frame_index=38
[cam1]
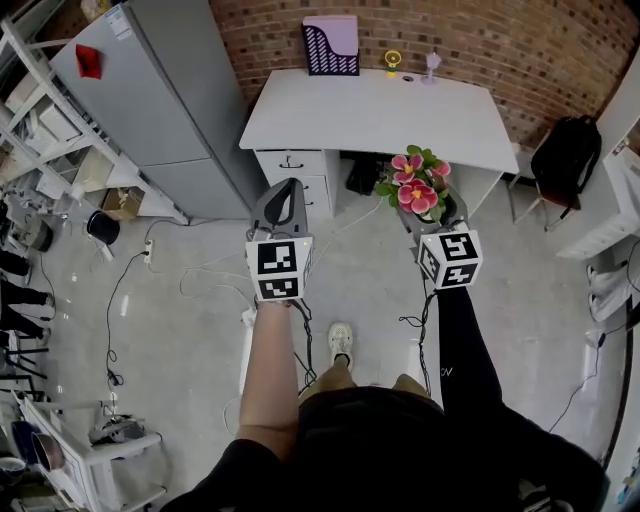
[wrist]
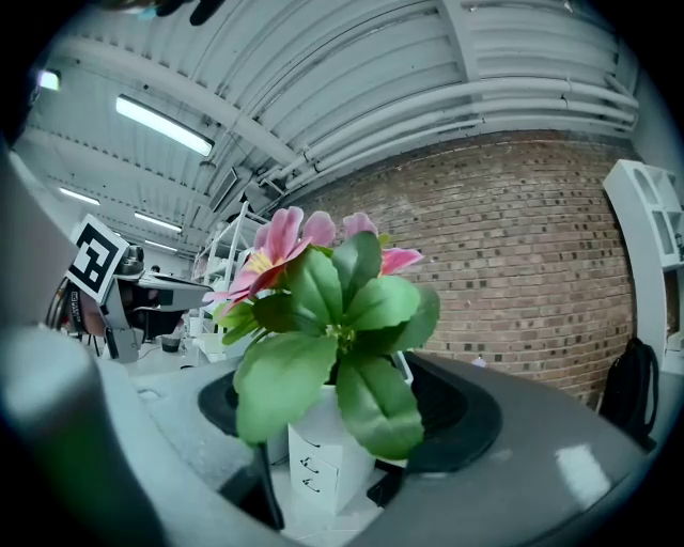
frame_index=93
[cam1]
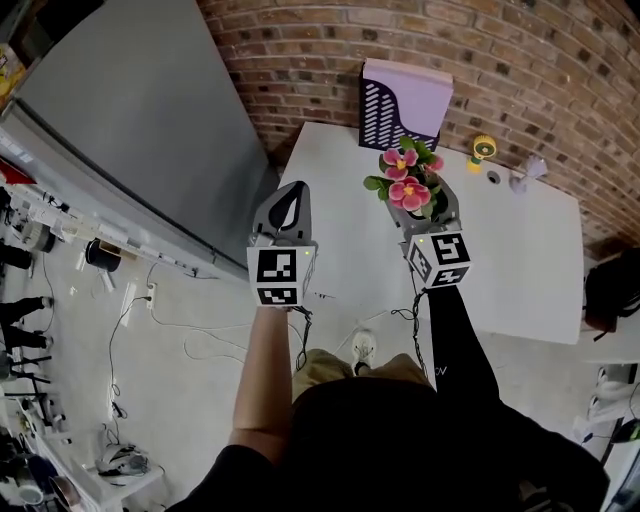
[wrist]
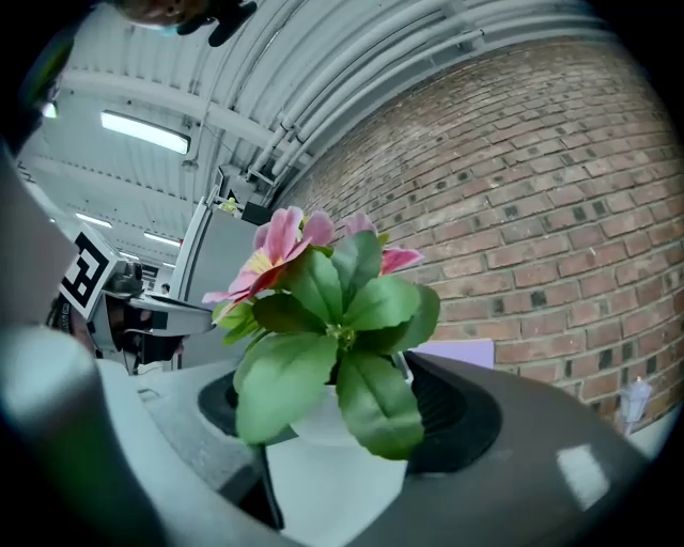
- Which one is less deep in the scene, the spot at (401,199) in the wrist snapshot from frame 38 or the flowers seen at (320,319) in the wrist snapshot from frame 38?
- The closer one is the flowers seen at (320,319) in the wrist snapshot from frame 38.
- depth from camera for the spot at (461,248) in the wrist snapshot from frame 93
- The spot at (461,248) in the wrist snapshot from frame 93 sits about 39.9 cm away.
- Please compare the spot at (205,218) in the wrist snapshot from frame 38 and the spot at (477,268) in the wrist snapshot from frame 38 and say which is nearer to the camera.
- The nearer one is the spot at (477,268) in the wrist snapshot from frame 38.
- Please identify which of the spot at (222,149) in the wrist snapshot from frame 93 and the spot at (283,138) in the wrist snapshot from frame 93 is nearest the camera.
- That's the spot at (283,138) in the wrist snapshot from frame 93.
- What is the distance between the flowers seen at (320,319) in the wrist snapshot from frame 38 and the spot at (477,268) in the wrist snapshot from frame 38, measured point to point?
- 107.3 cm or so.
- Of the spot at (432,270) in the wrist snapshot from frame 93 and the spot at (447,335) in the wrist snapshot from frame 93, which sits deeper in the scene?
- The spot at (432,270) in the wrist snapshot from frame 93, I'd say.
